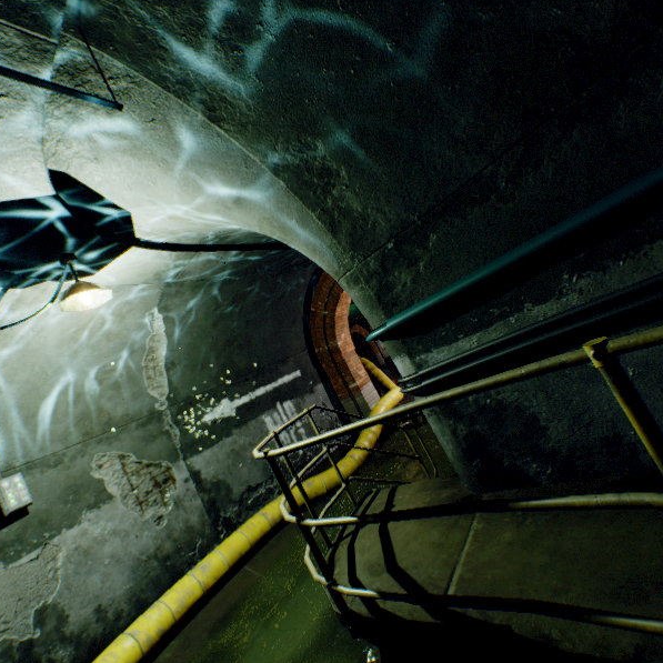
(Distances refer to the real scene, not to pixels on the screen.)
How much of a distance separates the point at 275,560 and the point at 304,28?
6.64m

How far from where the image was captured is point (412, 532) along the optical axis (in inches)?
120

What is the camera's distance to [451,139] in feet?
7.71

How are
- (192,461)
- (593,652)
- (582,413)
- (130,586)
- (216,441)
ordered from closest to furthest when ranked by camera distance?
(593,652)
(582,413)
(130,586)
(192,461)
(216,441)

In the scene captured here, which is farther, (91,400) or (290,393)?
(290,393)

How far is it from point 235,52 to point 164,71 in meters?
0.47

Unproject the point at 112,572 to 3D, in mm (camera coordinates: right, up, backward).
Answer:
(-2896, -3185, -4694)

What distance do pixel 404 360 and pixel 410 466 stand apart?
4.89 meters

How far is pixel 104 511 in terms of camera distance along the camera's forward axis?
16.1 feet

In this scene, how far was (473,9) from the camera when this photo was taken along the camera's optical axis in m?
1.90

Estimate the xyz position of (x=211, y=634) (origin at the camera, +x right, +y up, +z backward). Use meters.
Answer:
(-1.56, -3.92, -4.62)

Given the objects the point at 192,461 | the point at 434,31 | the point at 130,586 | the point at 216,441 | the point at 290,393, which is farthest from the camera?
the point at 290,393

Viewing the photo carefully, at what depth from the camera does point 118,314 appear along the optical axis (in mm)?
5086

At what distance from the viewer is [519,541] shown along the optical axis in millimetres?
2334

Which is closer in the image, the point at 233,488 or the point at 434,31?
the point at 434,31

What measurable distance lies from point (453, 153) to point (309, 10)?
121cm

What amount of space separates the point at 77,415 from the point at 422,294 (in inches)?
197

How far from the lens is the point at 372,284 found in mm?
3140

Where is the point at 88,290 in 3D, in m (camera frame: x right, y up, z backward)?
(-2.28, 0.39, -3.29)

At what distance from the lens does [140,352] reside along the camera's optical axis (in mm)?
5702

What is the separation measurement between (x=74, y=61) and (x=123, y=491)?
5.29 m

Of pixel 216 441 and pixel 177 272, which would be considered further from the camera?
pixel 216 441

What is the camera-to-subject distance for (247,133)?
261cm
